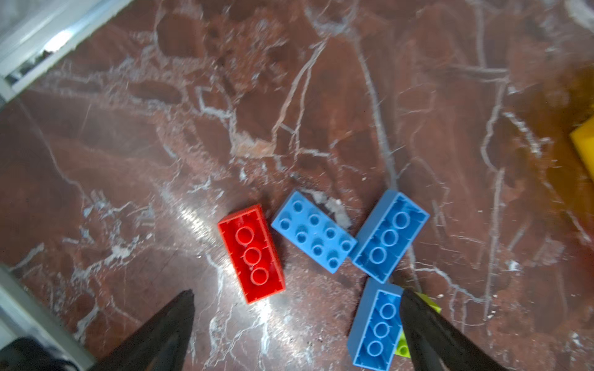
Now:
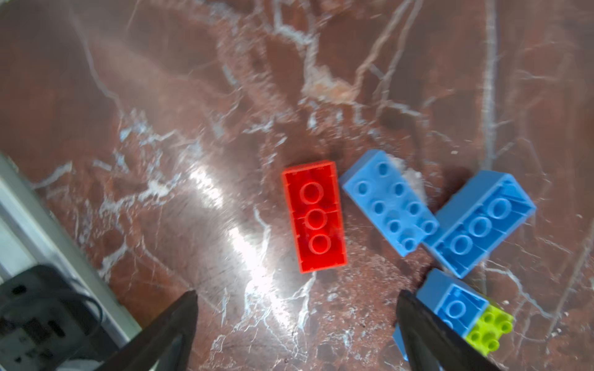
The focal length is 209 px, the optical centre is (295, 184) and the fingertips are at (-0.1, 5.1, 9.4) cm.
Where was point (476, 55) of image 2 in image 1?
[363, 103]
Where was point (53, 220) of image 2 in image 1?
[30, 296]
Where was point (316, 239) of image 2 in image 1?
[255, 273]
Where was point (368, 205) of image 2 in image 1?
[294, 236]
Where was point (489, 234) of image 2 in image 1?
[397, 243]
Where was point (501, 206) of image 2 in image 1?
[402, 218]
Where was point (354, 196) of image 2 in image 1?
[281, 231]
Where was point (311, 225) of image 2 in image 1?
[249, 262]
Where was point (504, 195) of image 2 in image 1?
[404, 208]
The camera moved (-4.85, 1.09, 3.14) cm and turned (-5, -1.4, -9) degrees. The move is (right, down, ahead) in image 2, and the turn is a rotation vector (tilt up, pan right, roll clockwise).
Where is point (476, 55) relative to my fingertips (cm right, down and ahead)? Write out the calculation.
Match in image 1: (363, 103)
Lens distortion: small
Without the rotation = (363, 103) rotated by (5, 1.4, 9) degrees = (385, 93)
Disparity in x = 385 - 476 = -91 px
Pixels from centre = 385 - 295 = 90 px
Depth = (focal length × move right - pixels from centre × move ahead) / disparity = (209 × (-4.85) - 90 × 3.14) / (-91) = (-1013.65 - 282.6) / (-91) = -1296.25 / (-91) = 14.2 cm
Right of the camera ≈ 12.4 cm
Down from the camera ≈ -8.3 cm
Offset = (right, down, depth) - fingertips = (12.4, -8.3, 14.2) - (-0.1, 5.1, 9.4) = (12.5, -13.4, 4.8) cm
If I closed now, would that point be between the fingertips? no
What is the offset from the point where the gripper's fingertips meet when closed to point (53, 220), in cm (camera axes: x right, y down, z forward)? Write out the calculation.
Match in image 1: (30, 296)
Lens distortion: small
Without the rotation = (30, 296) rotated by (5, 1.4, 9) degrees = (39, 232)
Disparity in x = 39 - 53 = -14 px
Pixels from centre = 39 - 295 = -256 px
Depth = (focal length × move right - pixels from centre × move ahead) / disparity = (209 × (-4.85) - (-256) × 3.14) / (-14) = (-1013.65 - (-803.84)) / (-14) = -209.81 / (-14) = 15.0 cm
Right of the camera ≈ -17.6 cm
Down from the camera ≈ 2.4 cm
Offset = (right, down, depth) - fingertips = (-17.6, 2.4, 15.0) - (-0.1, 5.1, 9.4) = (-17.5, -2.7, 5.6) cm
If I closed now, would that point be between the fingertips? no
